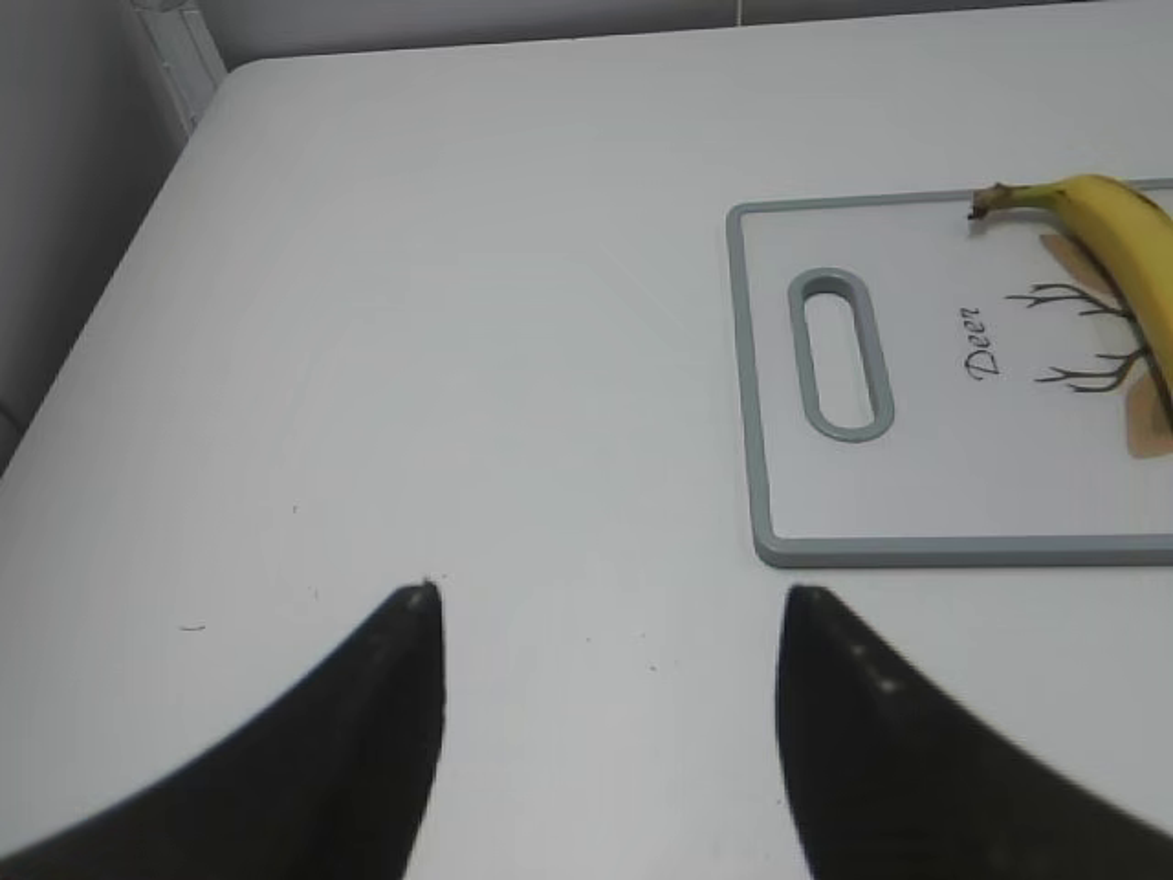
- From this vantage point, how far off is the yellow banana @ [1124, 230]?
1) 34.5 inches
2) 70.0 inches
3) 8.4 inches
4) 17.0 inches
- 4)
